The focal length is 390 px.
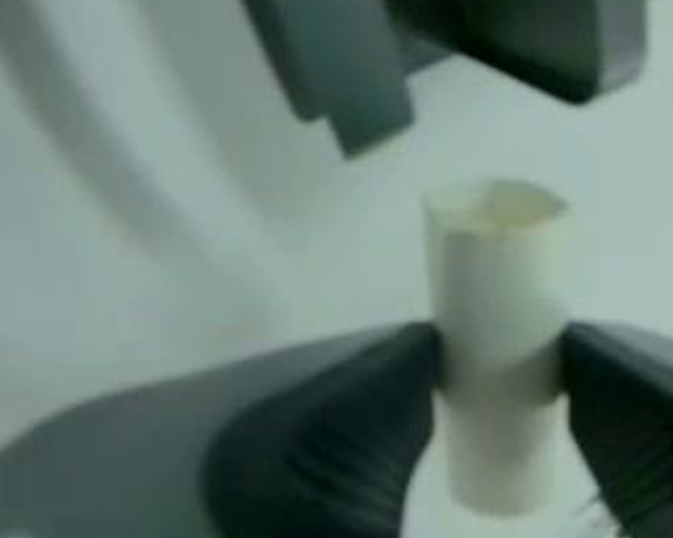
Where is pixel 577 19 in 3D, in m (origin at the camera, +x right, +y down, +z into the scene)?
(0.056, -0.059, 0.069)

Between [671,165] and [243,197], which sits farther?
[671,165]

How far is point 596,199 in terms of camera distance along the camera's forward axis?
0.250 meters

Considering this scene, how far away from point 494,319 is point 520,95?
0.149 m

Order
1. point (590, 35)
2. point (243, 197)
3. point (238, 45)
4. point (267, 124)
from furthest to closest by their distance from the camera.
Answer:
point (243, 197)
point (267, 124)
point (238, 45)
point (590, 35)

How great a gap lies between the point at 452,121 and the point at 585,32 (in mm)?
115

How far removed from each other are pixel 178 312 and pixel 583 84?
0.697 feet

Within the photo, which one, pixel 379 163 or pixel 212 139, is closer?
pixel 212 139

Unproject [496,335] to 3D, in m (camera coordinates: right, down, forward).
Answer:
(0.037, 0.018, 0.094)

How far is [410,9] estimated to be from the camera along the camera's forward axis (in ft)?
0.459

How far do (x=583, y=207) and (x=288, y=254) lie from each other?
0.676 ft

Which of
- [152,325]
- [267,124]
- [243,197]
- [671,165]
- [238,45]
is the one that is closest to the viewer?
[238,45]

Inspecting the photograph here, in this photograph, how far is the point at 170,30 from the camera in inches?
5.41

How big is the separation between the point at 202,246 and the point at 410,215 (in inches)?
4.14

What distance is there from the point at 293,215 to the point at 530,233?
0.447 ft

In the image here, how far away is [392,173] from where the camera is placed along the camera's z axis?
0.196 m

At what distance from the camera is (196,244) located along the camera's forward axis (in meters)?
0.198

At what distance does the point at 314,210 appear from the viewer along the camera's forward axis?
0.656 ft

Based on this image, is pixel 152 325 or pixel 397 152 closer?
pixel 397 152

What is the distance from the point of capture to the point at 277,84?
158 mm

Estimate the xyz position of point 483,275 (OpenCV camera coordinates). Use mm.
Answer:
(33, 3, 88)

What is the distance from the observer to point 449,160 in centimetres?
19.8

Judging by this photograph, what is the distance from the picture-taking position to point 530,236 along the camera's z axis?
0.260 ft
